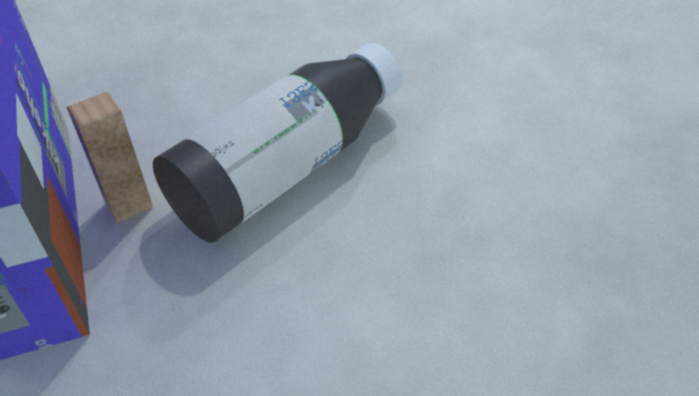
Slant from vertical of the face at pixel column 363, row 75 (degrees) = 50
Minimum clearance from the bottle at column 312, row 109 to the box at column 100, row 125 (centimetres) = 0.6
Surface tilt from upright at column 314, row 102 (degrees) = 59
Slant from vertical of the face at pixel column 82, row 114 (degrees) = 90
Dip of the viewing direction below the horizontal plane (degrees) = 47
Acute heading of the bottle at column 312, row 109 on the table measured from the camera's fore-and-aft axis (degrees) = 45
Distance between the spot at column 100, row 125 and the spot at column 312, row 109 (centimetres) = 9.3
